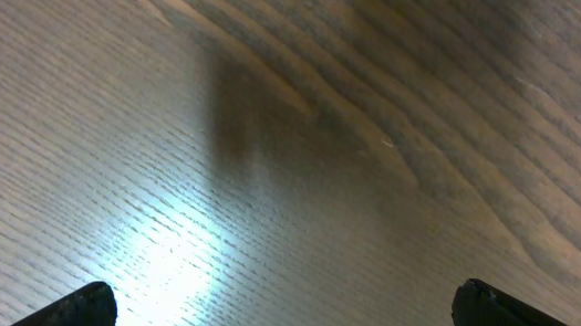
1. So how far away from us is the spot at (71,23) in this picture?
15.5 cm.
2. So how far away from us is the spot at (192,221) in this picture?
17.0 cm.
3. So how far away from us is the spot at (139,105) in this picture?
16.1 cm.
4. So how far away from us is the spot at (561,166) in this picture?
18.1 cm.
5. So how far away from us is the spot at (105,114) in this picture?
16.1 cm.
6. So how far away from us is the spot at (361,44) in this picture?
16.5 cm.
